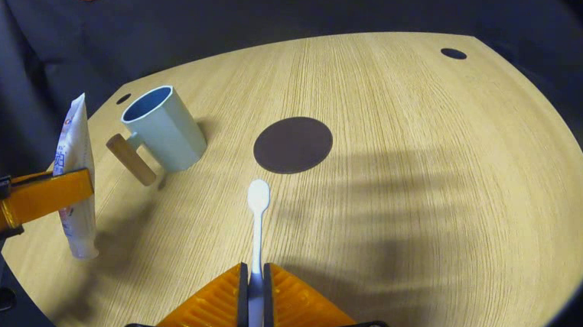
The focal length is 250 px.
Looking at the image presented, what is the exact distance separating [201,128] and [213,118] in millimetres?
25

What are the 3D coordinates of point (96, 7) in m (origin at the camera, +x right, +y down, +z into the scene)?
(-0.518, -0.516, 0.374)

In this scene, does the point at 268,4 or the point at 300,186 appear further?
the point at 268,4

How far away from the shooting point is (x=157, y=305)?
155mm

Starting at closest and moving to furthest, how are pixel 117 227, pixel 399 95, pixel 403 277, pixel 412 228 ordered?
pixel 403 277 → pixel 412 228 → pixel 117 227 → pixel 399 95

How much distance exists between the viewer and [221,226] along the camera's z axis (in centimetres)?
20.6

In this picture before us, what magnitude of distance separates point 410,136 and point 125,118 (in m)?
0.313

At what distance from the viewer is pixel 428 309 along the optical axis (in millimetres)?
121

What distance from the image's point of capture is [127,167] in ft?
0.687

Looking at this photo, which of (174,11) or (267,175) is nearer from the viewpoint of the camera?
(267,175)

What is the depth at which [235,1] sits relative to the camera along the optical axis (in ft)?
1.422

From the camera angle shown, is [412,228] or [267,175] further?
[267,175]

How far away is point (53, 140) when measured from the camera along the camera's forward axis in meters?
0.561

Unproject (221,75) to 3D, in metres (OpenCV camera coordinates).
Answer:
(-0.136, -0.204, 0.450)

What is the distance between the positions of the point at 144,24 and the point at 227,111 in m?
0.481

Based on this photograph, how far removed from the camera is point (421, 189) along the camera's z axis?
0.626ft

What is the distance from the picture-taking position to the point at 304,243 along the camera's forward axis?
0.182 meters

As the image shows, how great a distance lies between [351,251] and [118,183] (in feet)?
1.027

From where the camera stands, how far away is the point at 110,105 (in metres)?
0.548

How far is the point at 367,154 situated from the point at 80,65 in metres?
0.863

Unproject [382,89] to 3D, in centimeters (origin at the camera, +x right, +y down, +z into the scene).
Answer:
(12.6, -11.0, 29.9)

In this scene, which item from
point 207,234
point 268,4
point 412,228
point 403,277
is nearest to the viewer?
point 403,277

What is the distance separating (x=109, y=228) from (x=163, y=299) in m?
0.137
